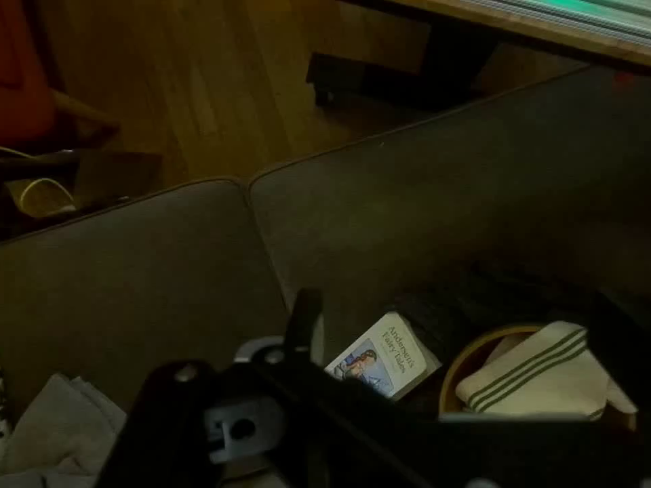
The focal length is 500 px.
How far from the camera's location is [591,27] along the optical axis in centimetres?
59.2

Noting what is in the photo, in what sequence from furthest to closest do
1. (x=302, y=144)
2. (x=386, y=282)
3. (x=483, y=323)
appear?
(x=302, y=144) → (x=386, y=282) → (x=483, y=323)

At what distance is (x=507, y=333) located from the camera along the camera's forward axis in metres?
0.737

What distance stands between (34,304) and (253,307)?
39.8 cm

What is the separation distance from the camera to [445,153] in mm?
861

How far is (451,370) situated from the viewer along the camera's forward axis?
2.446 ft

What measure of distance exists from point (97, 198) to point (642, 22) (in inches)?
38.99

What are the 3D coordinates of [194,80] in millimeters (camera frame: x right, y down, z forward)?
(-356, -449, 1404)

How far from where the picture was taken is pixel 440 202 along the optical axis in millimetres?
865

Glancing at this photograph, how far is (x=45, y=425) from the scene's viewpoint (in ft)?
2.991

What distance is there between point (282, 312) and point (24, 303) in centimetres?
46.9

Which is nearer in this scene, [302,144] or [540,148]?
[540,148]

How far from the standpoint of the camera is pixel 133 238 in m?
0.944

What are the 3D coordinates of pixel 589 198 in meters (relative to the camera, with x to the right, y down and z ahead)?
(0.459, -0.079, 0.833)

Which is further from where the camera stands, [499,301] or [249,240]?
[249,240]

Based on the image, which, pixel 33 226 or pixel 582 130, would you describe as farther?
pixel 33 226

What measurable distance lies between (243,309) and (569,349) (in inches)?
21.98

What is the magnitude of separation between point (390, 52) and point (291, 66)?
26.8cm

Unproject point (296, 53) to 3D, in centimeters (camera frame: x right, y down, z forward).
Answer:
(-7.6, -51.6, 136.1)

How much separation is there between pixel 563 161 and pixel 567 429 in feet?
2.788

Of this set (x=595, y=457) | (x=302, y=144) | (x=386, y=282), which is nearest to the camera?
(x=595, y=457)

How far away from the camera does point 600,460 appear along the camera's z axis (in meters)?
0.082

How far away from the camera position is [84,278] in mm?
948
